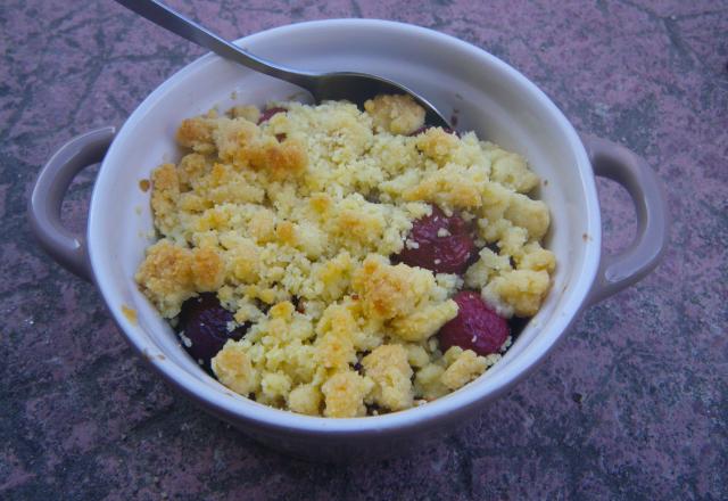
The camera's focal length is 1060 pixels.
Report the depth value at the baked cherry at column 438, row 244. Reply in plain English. Seen from the camera, the baked cherry at column 438, row 244 lies at a depth of 9.5 inches.
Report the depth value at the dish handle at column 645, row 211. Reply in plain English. Seen from the camera, the dish handle at column 645, row 211 lies at a depth of 9.5 inches.
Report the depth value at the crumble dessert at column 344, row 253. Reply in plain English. Seen from the camera, the crumble dessert at column 344, row 253 lies at a depth of 9.4 inches.
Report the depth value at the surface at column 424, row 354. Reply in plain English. Seen from the camera, the surface at column 424, row 354 lies at a depth of 9.2 inches.
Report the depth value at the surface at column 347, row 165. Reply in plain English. Seen from the camera, the surface at column 347, row 165 lies at a depth of 10.1 inches.
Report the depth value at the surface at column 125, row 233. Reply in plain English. Seen from the camera, the surface at column 125, row 233 lies at a depth of 9.6 inches.
